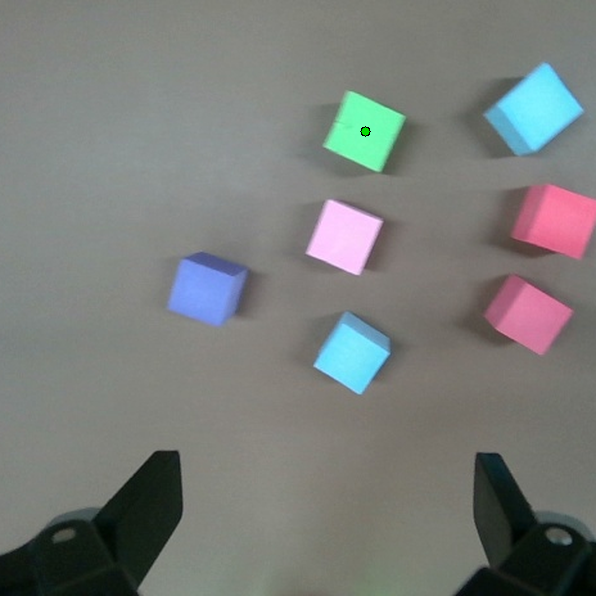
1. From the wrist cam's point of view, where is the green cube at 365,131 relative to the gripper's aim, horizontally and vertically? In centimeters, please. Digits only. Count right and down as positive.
[1.6, -19.3]
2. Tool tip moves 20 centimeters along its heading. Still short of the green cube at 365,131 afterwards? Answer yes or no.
Yes.
